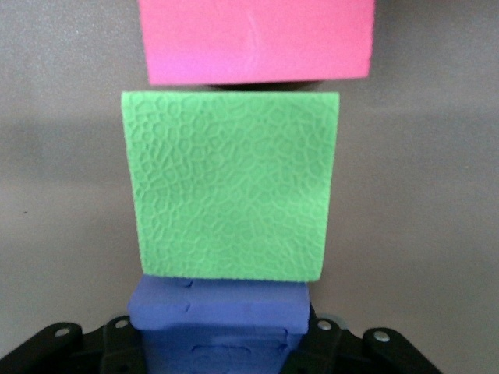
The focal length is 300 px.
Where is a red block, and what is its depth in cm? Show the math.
Position in the image: (256, 40)
Edge pixels: (143, 42), (372, 42)
Apparent size = 372 − 143 = 229 px
Physical size ≈ 6.9 cm
Distance from the camera = focal length × physical size ÷ apparent size = 300 × 6.9 ÷ 229 = 9.0 cm
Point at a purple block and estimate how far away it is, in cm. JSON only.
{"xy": [219, 307], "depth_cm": 9.9}
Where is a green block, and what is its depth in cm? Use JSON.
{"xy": [231, 185], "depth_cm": 9.1}
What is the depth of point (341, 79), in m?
0.131
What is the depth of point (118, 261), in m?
0.170
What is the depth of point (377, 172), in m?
0.145
